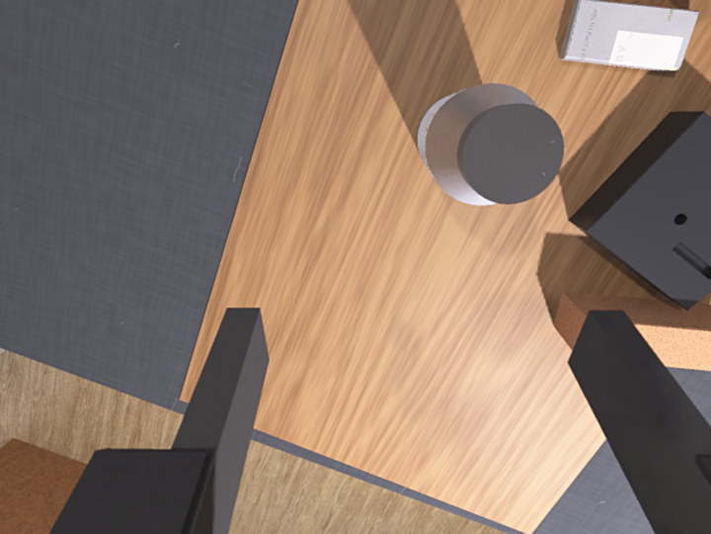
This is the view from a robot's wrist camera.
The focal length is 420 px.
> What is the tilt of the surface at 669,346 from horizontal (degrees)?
0
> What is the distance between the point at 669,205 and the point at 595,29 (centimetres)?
10.1
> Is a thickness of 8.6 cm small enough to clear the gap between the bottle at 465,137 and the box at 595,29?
No.
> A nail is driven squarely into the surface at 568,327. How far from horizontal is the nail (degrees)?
0
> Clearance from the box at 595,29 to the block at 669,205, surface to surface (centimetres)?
2.1
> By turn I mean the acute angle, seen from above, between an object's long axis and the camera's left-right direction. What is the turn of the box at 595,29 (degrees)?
6
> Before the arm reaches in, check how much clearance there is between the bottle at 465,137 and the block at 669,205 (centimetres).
6.4
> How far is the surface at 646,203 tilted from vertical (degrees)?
90
